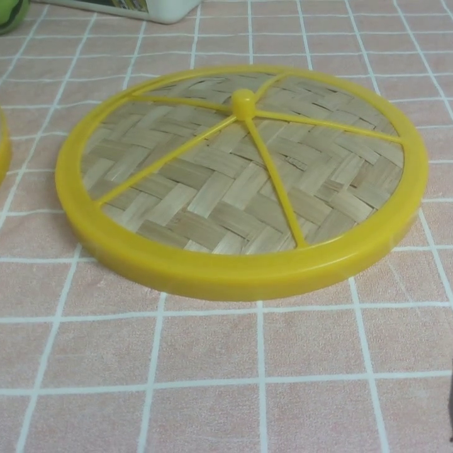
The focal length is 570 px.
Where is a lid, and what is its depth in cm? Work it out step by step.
Location: (238, 165)
Endpoints: (57, 183), (424, 183)
Size in the image = 424 - 57 = 367 px
Actual size: about 21.0 cm
Depth = focal length * actual size / size in the image = 570 * 21.0 / 367 = 32.6 cm
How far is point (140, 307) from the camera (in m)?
0.289
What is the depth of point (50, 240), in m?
0.325
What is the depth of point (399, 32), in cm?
53.1
